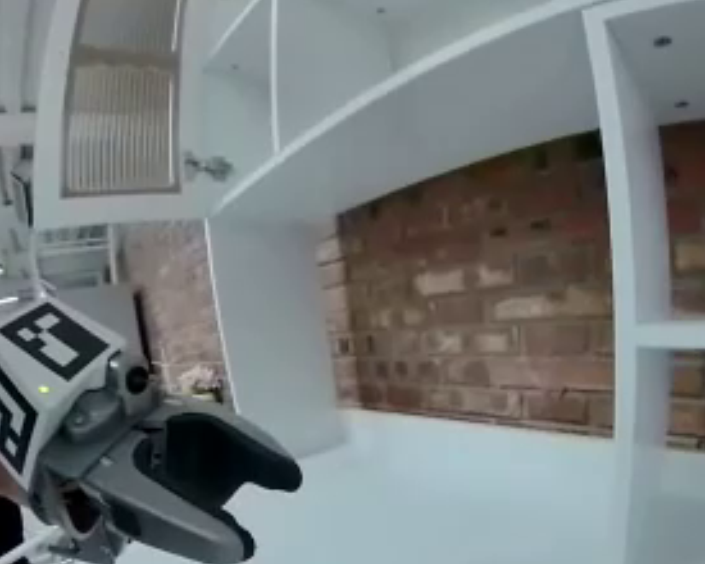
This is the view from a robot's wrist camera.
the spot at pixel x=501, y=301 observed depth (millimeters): 666
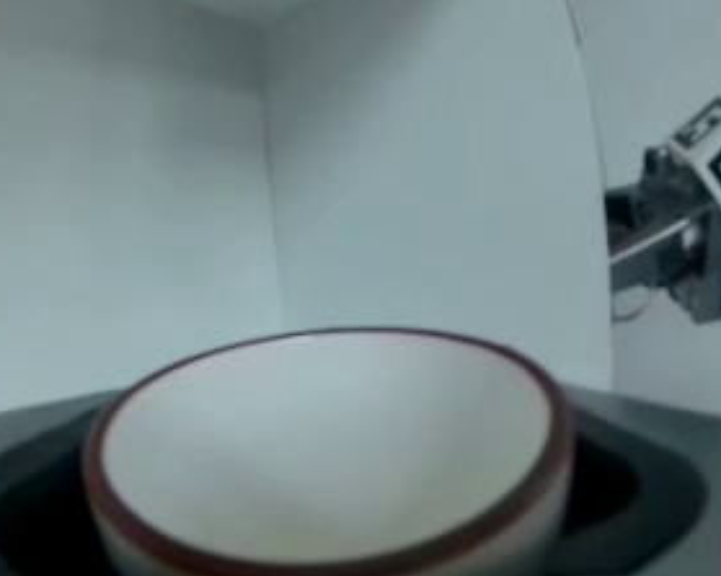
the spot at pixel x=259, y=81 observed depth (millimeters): 302
